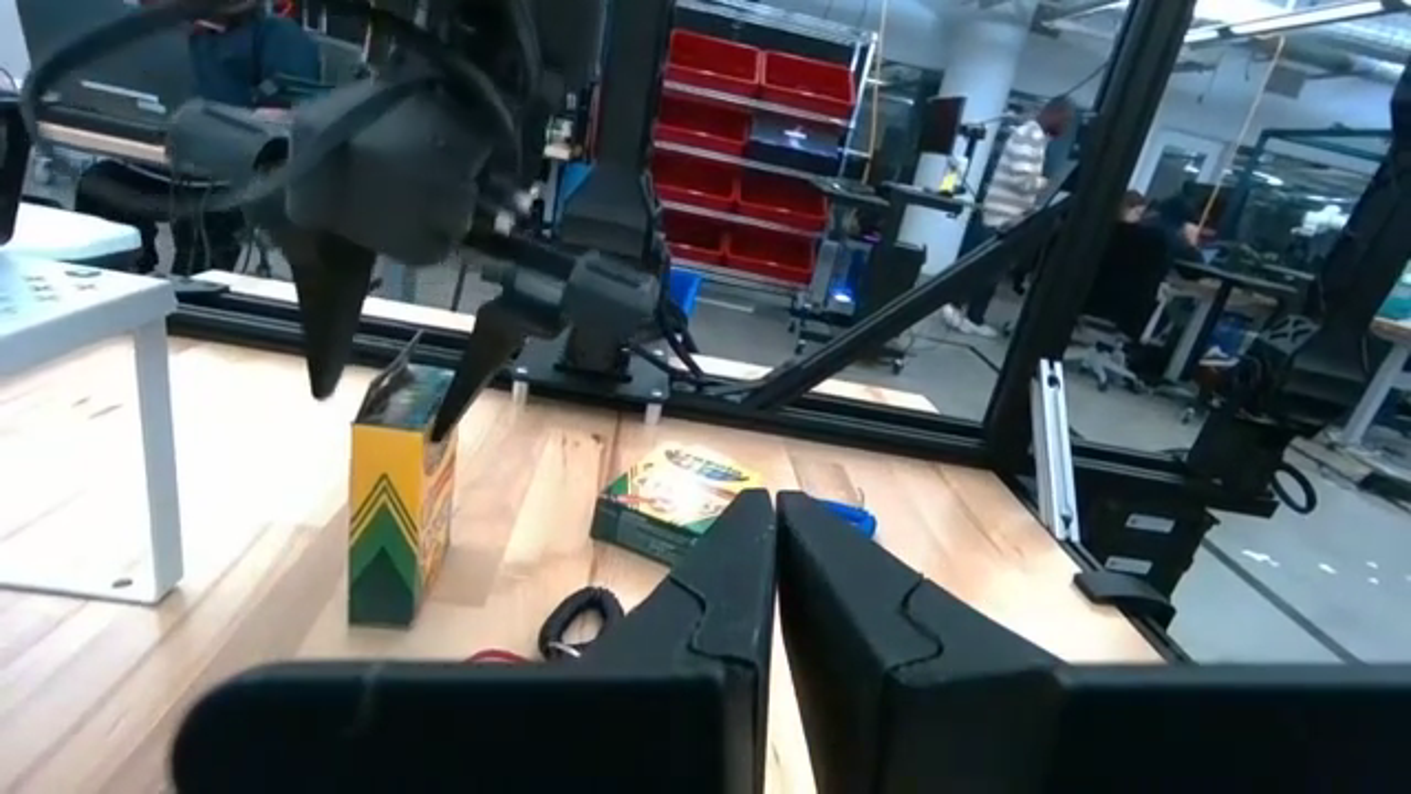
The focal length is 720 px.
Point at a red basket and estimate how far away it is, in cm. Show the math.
Pixel: (805, 84)
Opposite edges: (764, 74), (854, 95)
Size in pixels = sqrt((854 - 764)^2 + (95 - 74)^2) = 92 px
Physical size: about 45.5 cm
Distance from the camera = focal length * physical size / size in pixels = 720 * 45.5 / 92 = 356.1 cm
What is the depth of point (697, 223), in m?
3.798
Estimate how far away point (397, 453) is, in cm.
28.2
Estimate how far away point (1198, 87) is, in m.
3.957
